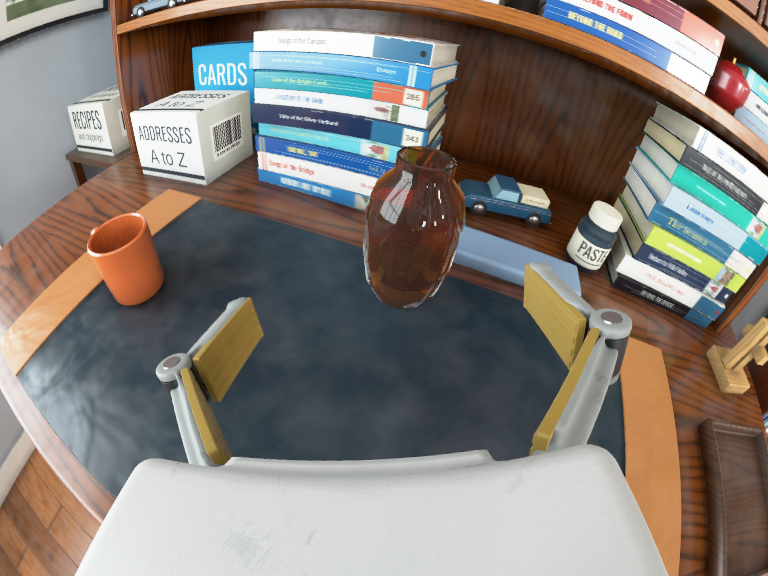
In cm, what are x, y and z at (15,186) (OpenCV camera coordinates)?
(-103.0, -28.4, 49.8)

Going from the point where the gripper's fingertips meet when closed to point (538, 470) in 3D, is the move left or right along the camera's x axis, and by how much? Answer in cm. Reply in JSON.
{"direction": "right", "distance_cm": 2.3}

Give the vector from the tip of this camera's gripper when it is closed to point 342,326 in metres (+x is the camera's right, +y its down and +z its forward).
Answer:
(-0.038, 0.027, 0.123)

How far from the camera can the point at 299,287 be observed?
1.057 ft

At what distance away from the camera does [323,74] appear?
0.331m

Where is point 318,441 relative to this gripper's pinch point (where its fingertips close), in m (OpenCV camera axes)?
(-0.048, 0.102, 0.047)

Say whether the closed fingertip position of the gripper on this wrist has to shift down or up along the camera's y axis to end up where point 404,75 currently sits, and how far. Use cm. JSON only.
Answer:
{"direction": "up", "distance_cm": 23.0}

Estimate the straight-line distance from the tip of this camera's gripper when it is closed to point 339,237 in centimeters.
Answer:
23.7

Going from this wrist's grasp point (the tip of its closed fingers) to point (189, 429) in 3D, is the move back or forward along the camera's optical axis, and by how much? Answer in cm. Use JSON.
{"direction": "back", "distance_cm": 8.1}

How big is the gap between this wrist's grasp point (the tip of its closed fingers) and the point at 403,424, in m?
0.115

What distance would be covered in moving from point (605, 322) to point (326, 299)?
0.252 metres

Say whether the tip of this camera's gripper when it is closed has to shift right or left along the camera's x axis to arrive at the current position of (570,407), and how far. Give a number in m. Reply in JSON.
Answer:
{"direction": "right", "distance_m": 0.047}

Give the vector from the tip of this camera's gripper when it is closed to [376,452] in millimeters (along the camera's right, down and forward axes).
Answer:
(-6, 109, 46)

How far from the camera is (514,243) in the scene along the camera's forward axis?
39.5cm

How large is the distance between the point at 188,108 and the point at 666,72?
60.8 centimetres

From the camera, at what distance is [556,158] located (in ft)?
1.813

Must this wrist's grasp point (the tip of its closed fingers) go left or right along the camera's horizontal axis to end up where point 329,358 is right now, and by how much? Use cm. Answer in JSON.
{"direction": "left", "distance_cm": 4.6}

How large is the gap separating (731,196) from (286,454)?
0.544 metres

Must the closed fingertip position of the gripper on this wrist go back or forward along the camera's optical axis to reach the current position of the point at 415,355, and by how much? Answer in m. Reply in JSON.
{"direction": "forward", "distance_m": 0.110}

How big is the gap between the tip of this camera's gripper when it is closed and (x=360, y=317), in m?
0.136
